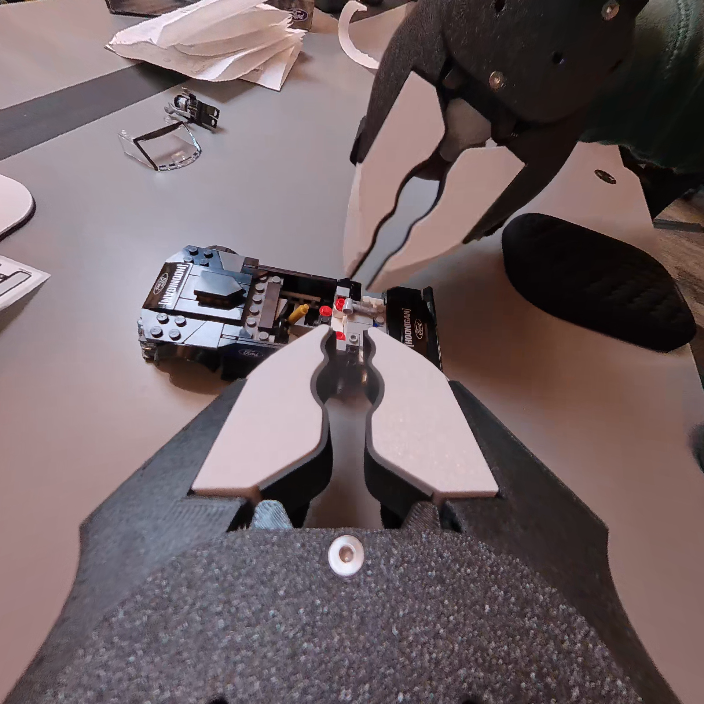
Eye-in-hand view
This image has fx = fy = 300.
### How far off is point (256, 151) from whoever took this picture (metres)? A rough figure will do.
About 0.28 metres.

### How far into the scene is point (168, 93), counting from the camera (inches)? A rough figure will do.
It's 11 inches away.

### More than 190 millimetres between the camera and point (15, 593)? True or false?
False.

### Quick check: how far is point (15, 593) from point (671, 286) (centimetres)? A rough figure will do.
Estimated: 49 centimetres.

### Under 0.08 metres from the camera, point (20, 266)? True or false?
False.

